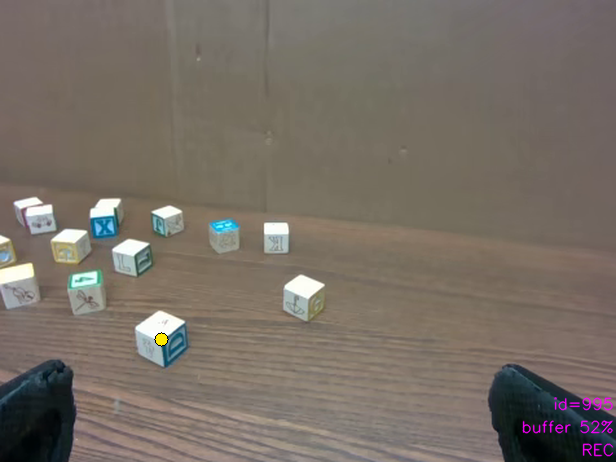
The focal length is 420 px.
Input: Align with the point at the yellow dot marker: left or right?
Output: left
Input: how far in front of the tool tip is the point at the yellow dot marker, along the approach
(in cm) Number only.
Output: 19.7
